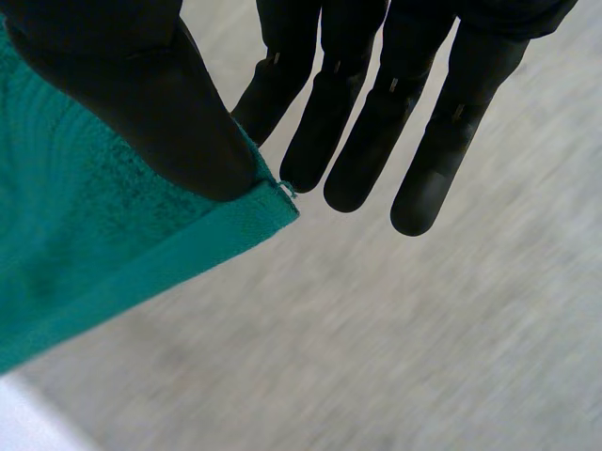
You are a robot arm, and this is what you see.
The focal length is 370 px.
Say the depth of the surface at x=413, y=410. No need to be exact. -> 22 in
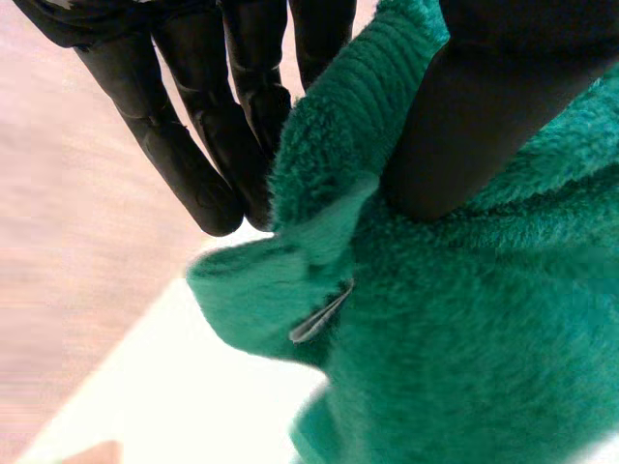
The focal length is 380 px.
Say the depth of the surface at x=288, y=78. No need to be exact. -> 23 in
